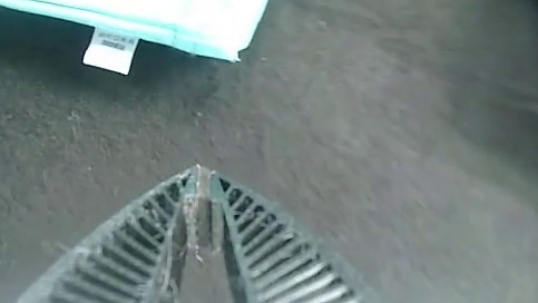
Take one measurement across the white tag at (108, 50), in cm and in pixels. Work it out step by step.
Real size ≈ 1.6 cm
Opposite edges: (88, 45), (132, 57)
Size in the image = √((132 − 88)² + (57 − 45)²) = 46 px
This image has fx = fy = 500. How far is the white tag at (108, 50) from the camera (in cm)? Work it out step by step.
Distance from the camera = focal length × real size ÷ size in the image = 500 × 1.6 ÷ 46 = 17.4 cm
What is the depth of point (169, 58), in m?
0.176
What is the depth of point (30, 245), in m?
0.171
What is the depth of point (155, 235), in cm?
10.2
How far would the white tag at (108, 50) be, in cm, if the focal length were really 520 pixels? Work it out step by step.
Distance from the camera = focal length × real size ÷ size in the image = 520 × 1.6 ÷ 46 = 18.1 cm
